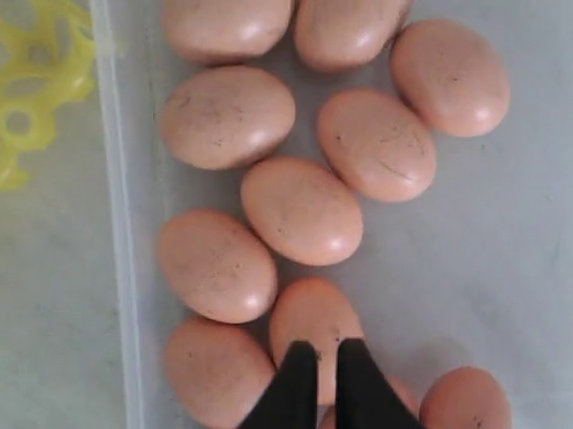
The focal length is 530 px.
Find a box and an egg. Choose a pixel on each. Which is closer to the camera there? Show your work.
Box: pixel (528, 270), depth ≈ 28.2 cm
Egg: pixel (448, 72), depth ≈ 22.2 cm
Comparison: 22.2 < 28.2
Closer to the camera: egg
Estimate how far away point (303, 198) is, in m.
0.219
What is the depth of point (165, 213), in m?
0.255
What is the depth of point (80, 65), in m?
0.242
